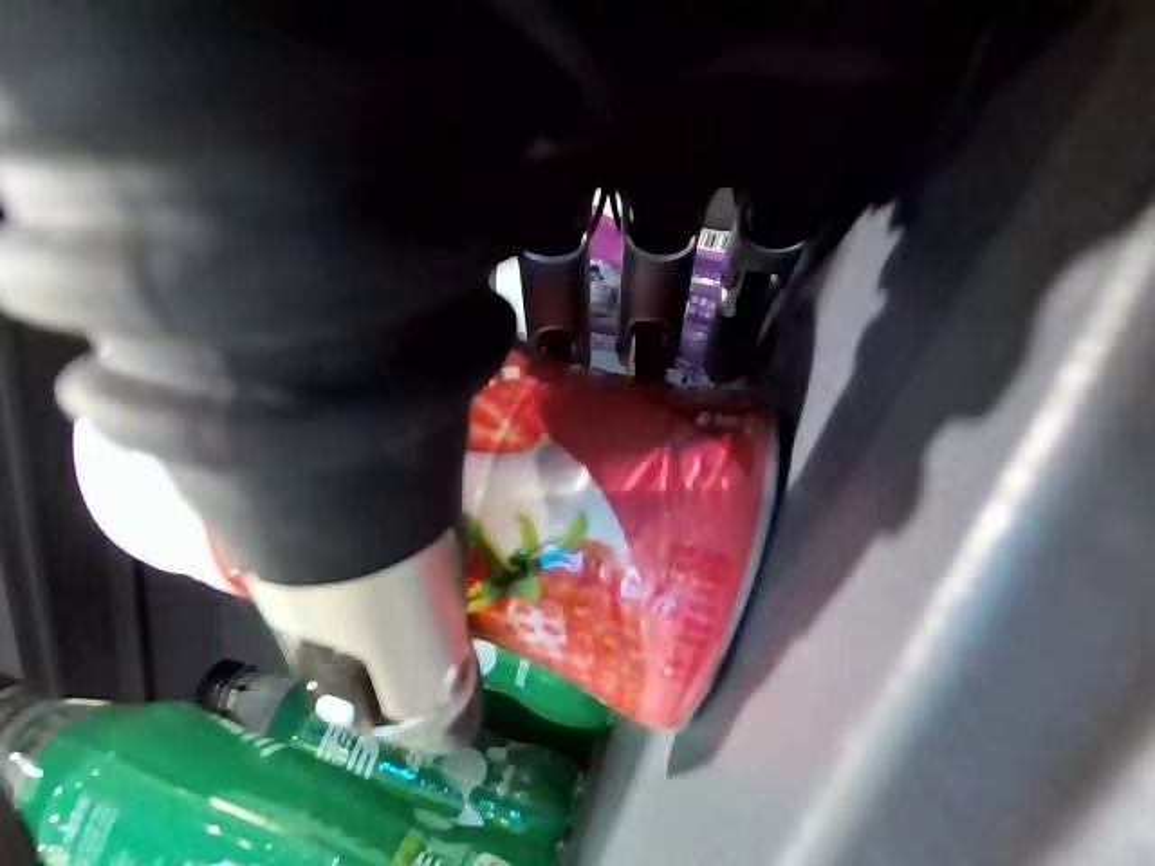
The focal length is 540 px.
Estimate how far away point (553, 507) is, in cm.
8.9
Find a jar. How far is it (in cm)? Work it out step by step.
Position in the image: (630, 524)
Opposite edges: (576, 683), (636, 384)
Apparent size = √((636 − 576)² + (683 − 384)²) = 305 px
Physical size ≈ 5.4 cm
Depth = focal length × physical size / apparent size = 540 × 5.4 / 305 = 9.6 cm
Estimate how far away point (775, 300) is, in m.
0.130
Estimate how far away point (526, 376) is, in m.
0.098
